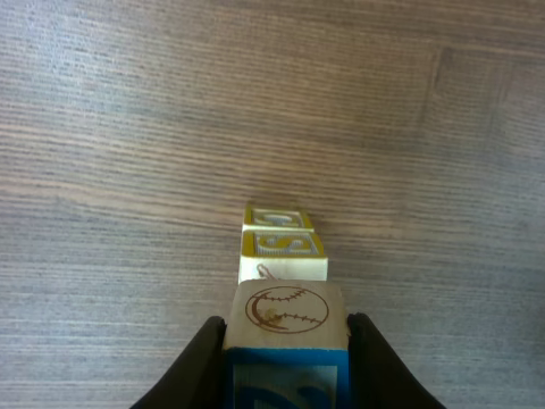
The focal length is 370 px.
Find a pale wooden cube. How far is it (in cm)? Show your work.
Position in the image: (283, 255)
Endpoints: (241, 256), (326, 256)
Size in pixels = 326 - 241 = 85 px
Actual size ≈ 2.8 cm
Distance = focal length · actual size / size in pixels = 370 · 2.8 / 85 = 12.2 cm
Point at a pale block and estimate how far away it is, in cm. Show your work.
Position in the image: (266, 217)
Endpoints: (244, 216), (309, 218)
Size in pixels = √((309 - 244)² + (218 - 216)²) = 65 px
Actual size ≈ 2.9 cm
Distance = focal length · actual size / size in pixels = 370 · 2.9 / 65 = 16.5 cm
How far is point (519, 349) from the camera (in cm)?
21.6
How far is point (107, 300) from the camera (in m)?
0.184
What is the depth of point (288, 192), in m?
0.179
